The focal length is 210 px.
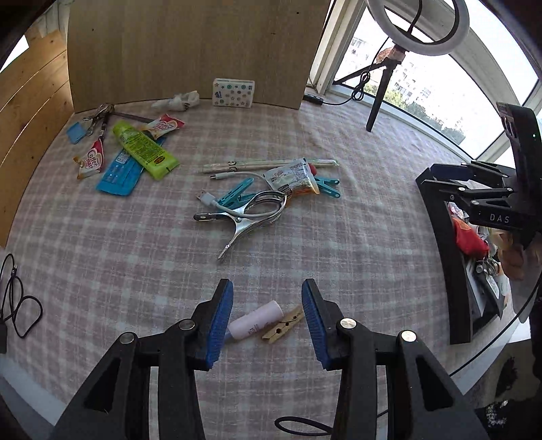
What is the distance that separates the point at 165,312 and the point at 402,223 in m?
0.363

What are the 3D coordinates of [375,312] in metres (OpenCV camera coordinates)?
(0.136, 0.105, 0.223)

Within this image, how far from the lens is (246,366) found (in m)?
0.176

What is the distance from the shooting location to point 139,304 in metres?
0.180

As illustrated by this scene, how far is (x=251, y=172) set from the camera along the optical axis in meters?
0.264

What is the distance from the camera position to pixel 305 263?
0.236 metres

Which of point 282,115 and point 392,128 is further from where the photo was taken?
point 392,128

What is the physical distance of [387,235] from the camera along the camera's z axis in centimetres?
27.8

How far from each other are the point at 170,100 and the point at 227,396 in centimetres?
43.7

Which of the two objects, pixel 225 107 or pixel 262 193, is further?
pixel 225 107

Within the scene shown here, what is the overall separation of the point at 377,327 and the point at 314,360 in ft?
0.304

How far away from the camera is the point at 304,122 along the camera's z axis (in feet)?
1.158

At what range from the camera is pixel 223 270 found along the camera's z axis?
215mm

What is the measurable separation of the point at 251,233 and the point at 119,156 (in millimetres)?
236

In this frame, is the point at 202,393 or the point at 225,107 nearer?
the point at 202,393

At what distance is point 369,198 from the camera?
30.0cm

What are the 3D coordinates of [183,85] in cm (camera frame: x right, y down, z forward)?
(-16.2, -27.8, 30.5)
